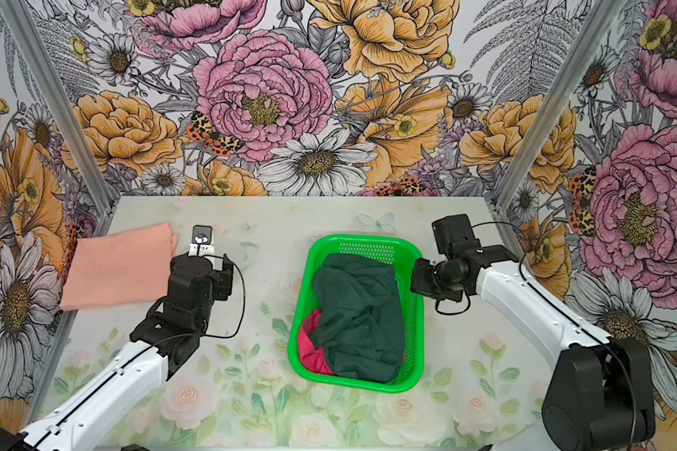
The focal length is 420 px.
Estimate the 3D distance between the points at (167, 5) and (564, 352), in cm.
91.4
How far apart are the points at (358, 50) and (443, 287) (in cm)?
55.5
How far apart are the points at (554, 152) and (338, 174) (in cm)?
55.0
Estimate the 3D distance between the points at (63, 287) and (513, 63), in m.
1.197
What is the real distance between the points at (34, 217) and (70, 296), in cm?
20.5
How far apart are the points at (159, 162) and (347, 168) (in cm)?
53.3
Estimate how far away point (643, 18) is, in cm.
78.1
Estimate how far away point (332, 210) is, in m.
1.232
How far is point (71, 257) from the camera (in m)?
1.081
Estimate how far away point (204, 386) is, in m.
0.888
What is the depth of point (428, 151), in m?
1.145
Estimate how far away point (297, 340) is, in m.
0.852
